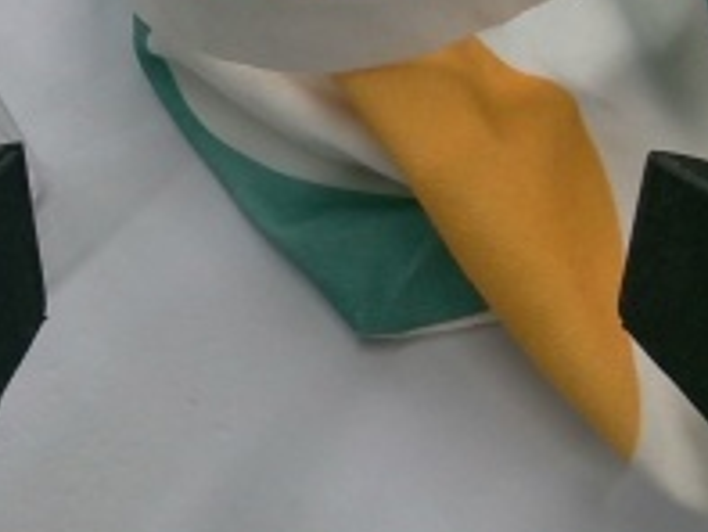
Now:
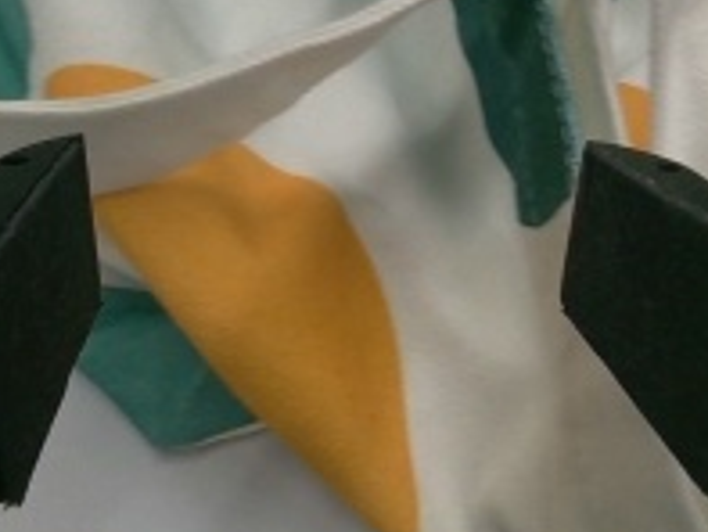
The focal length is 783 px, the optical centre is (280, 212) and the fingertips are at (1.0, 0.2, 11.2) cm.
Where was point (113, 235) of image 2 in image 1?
[354, 112]
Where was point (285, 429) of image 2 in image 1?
[514, 314]
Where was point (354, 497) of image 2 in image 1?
[581, 384]
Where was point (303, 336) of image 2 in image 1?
[541, 222]
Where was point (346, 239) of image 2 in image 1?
[580, 138]
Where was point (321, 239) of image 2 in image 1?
[558, 135]
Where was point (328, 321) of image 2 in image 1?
[563, 213]
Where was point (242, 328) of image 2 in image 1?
[487, 207]
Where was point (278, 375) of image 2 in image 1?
[516, 257]
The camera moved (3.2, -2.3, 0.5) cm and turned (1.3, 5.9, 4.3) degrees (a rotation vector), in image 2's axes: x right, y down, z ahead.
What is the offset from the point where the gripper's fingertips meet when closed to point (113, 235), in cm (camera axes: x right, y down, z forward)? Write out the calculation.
Match in image 1: (354, 112)
Lens distortion: small
Corrected for the turn = (354, 112) rotated by (-1.3, -5.9, -4.3) degrees = (266, 128)
Disparity in x = 266 − 113 = 153 px
Pixels from centre = 266 − 280 = -14 px
Depth = (focal length × move right − pixels from centre × move ahead) ÷ disparity = (783 × 3.2 − (-14) × 0.5) ÷ 153 = (2505.6 − (-7)) ÷ 153 = 2512.6 ÷ 153 = 16.4 cm
Right of the camera = (x − centre x) × depth ÷ focal length = (113 − 280) × 16.4 ÷ 783 = -3.5 cm
Down from the camera = (y − centre y) × depth ÷ focal length = (235 − 212) × 16.4 ÷ 783 = 0.5 cm
From the fingertips = (right, down, depth) − fingertips = (-3.5, 0.5, 16.4) − (1.0, 0.2, 11.2) = (-4.5, 0.3, 5.2) cm
Between the fingers? no
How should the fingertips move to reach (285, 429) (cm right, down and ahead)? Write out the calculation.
Match in image 1: (514, 314)
Lens distortion: small
Corrected for the turn = (514, 314) rotated by (-1.3, -5.9, -4.3) degrees = (437, 315)
Disparity in x = 437 − 285 = 152 px
Pixels from centre = 437 − 280 = 157 px
Depth = (focal length × move right − pixels from centre × move ahead) ÷ disparity = (783 × 3.2 − 157 × 0.5) ÷ 152 = (2505.6 − 78.5) ÷ 152 = 2427.1 ÷ 152 = 16.0 cm
Right of the camera = (x − centre x) × depth ÷ focal length = (285 − 280) × 16.0 ÷ 783 = 0.1 cm
Down from the camera = (y − centre y) × depth ÷ focal length = (429 − 212) × 16.0 ÷ 783 = 4.4 cm
From the fingertips = (right, down, depth) − fingertips = (0.1, 4.4, 16.0) − (1.0, 0.2, 11.2) = (-0.9, 4.2, 4.8) cm
Between the fingers? no
